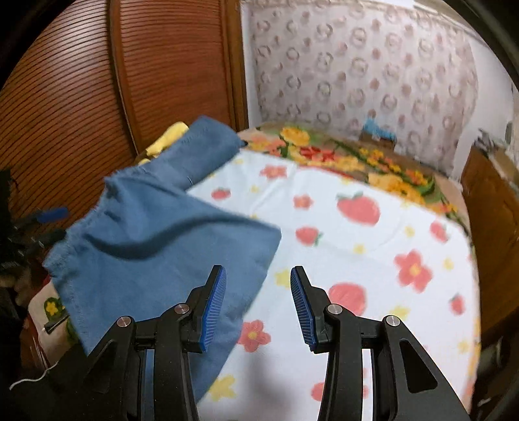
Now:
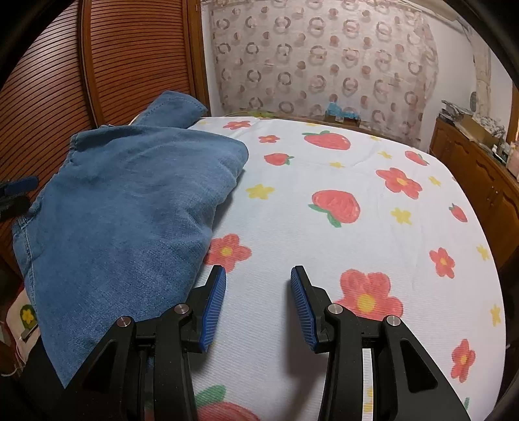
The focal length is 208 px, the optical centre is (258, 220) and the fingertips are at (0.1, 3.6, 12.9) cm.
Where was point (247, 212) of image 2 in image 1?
[272, 301]
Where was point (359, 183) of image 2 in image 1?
[374, 274]
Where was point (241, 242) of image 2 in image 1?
[264, 329]
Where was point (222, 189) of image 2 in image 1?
[254, 291]
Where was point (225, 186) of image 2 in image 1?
[257, 285]
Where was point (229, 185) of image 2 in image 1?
[260, 281]
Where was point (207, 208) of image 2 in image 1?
[240, 310]
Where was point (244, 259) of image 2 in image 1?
[265, 344]
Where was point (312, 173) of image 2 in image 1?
[335, 260]
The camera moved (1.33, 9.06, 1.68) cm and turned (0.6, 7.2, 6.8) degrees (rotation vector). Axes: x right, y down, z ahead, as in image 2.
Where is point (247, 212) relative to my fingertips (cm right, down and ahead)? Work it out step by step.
Same point in image 1: (272, 301)
Lens distortion: small
With the camera's turn undone = (272, 301) rotated by (-0.6, -7.2, -6.8) degrees = (256, 303)
Parallax in y = 303 - 212 = 91 px
Pixels from centre = 303 - 220 = 83 px
Depth = (focal length * move down - pixels from centre * move ahead) / parallax = (208 * 9.06 - 83 * 1.68) / 91 = (1884.48 - 139.44) / 91 = 1745.04 / 91 = 19.2 cm
Right of the camera = (x - centre x) * depth / focal length = (247 - 258) * 19.2 / 208 = -1.0 cm
Down from the camera = (y - centre y) * depth / focal length = (212 - 220) * 19.2 / 208 = -0.7 cm
From the fingertips = (right, down, depth) - fingertips = (-1.0, -0.7, 19.2) - (0.1, 3.6, 12.9) = (-1.1, -4.3, 6.3) cm
Between the fingers? no
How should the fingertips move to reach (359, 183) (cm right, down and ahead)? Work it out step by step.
Same point in image 1: (374, 274)
Lens distortion: too large to triangulate
Estimated depth ≈ 21.2 cm
Right of the camera ≈ 11.5 cm
Down from the camera ≈ -4.1 cm
From the fingertips = (right, down, depth) - fingertips = (11.5, -4.1, 21.2) - (0.1, 3.6, 12.9) = (11.4, -7.7, 8.3) cm
Between the fingers? no
